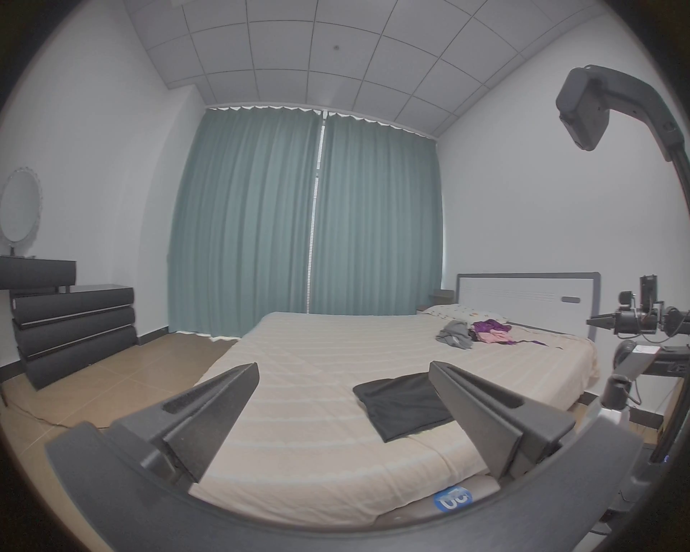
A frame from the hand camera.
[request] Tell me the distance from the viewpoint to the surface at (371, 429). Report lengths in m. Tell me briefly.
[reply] The depth of the surface at (371, 429) is 0.341 m.
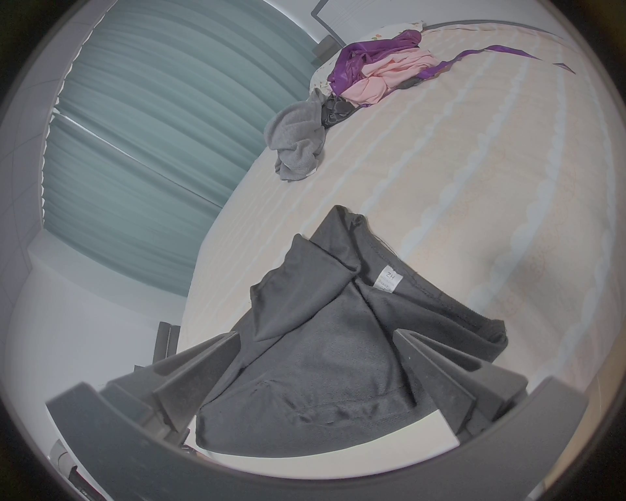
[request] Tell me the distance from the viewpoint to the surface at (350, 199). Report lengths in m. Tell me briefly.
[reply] The depth of the surface at (350, 199) is 0.221 m.
